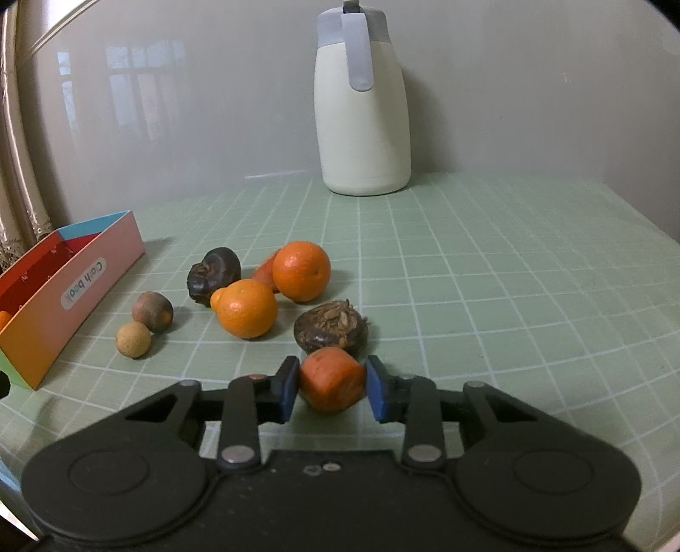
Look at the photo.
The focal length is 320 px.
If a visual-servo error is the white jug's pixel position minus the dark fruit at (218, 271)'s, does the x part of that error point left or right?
Right.
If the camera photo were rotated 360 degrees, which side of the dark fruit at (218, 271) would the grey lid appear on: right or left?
Right.
